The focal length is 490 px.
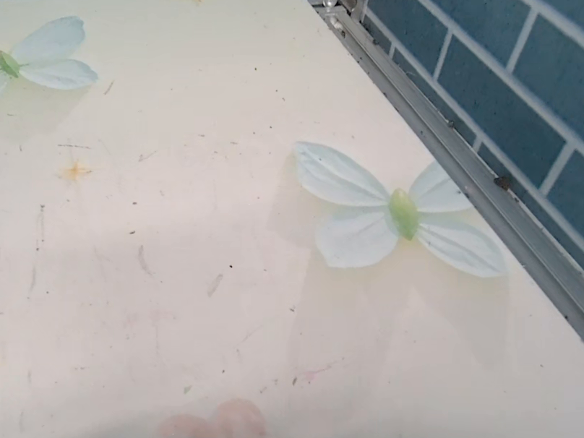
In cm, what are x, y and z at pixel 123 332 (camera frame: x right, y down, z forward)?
(-6.7, 4.2, 18.3)

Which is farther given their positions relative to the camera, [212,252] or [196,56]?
[196,56]

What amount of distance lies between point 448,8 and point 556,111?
4.41 inches

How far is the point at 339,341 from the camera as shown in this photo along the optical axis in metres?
0.20

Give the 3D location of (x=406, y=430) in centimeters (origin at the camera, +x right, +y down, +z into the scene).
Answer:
(4.1, 7.3, 17.7)

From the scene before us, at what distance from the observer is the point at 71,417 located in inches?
6.22

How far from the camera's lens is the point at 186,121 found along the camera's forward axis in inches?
11.13

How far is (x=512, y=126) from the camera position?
1.079 ft

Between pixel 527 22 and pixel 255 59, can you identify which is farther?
pixel 255 59

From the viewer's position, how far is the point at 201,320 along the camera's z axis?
193 mm

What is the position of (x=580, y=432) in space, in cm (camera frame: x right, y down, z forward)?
(10.5, 7.4, 18.4)

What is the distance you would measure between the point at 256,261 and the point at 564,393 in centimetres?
13.1

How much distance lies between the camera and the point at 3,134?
0.25m

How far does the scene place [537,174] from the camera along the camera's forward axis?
316mm

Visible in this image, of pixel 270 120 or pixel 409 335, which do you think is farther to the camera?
pixel 270 120

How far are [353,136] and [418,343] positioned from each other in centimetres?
13.4

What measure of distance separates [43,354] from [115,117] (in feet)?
0.48

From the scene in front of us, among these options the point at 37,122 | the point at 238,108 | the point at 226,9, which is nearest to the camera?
the point at 37,122

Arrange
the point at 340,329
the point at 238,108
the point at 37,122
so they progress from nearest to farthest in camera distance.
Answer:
the point at 340,329 → the point at 37,122 → the point at 238,108

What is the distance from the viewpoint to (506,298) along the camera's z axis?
23.6 centimetres

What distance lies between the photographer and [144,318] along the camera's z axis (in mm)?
189

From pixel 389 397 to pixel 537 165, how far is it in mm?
193

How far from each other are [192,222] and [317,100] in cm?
13.3
